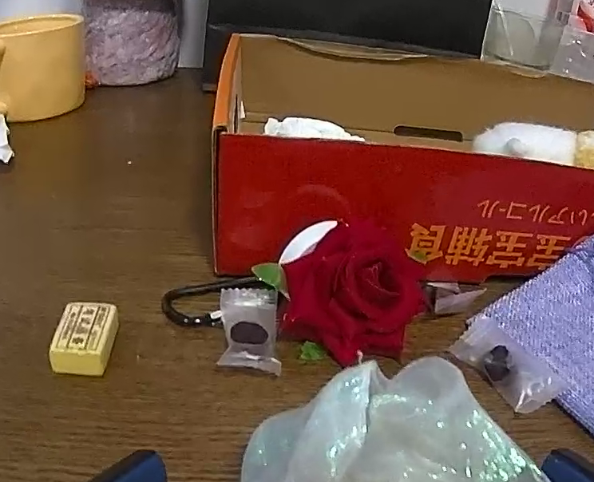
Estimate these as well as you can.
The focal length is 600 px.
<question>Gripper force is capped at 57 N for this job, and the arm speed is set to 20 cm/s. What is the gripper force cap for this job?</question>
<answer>57 N</answer>
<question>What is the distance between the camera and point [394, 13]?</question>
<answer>20 inches</answer>
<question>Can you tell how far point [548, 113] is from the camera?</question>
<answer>19 inches</answer>
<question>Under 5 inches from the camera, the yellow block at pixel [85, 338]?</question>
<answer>No</answer>
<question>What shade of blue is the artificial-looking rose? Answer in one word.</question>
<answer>Red</answer>
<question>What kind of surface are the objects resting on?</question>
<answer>A dark brown wooden tabletop</answer>
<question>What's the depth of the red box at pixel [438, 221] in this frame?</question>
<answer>11 inches</answer>
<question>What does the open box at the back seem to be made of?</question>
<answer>It seems to be made of cardboard.</answer>
